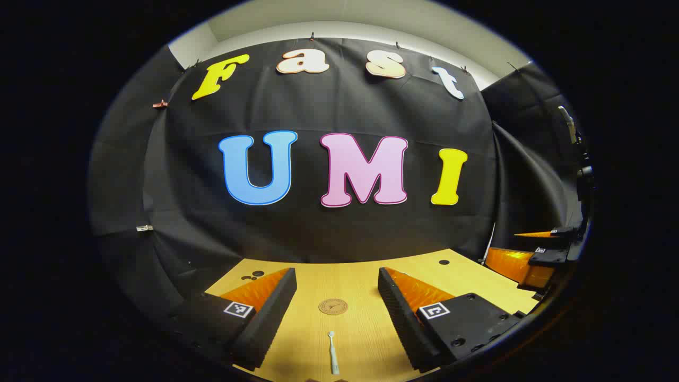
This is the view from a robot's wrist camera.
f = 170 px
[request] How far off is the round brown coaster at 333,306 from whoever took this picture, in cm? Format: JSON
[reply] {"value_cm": 41.7}
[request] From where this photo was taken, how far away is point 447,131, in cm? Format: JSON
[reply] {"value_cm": 65.0}
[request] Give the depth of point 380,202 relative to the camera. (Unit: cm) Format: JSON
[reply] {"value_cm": 67.7}
